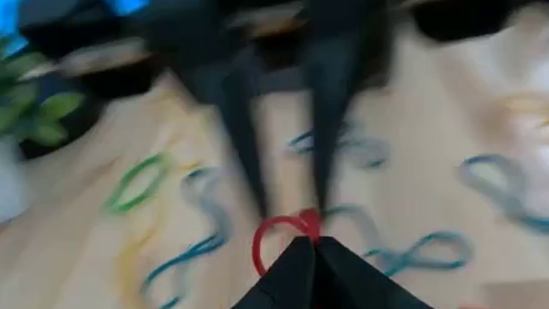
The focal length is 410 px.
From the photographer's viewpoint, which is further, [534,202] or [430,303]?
[534,202]

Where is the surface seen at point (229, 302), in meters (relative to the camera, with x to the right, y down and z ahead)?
(-0.027, 0.090, 0.241)

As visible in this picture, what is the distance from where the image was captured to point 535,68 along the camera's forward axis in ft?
1.39

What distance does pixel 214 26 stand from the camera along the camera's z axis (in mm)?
135

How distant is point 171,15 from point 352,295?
0.10 meters

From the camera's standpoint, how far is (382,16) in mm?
137

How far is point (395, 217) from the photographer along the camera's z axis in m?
0.28

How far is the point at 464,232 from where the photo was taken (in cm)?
26.0

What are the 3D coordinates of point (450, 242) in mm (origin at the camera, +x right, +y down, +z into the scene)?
(114, 57, 255)

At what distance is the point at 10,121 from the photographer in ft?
0.87

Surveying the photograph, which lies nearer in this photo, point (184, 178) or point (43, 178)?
point (184, 178)

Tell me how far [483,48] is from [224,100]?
1.454 feet

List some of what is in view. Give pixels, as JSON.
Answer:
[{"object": "thin band", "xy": [285, 234]}]

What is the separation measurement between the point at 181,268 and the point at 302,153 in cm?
14.5

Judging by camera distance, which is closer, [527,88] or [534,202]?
[534,202]

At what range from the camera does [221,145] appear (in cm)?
38.1

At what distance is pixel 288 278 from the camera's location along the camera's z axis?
7.8 cm

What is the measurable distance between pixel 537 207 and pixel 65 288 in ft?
1.06
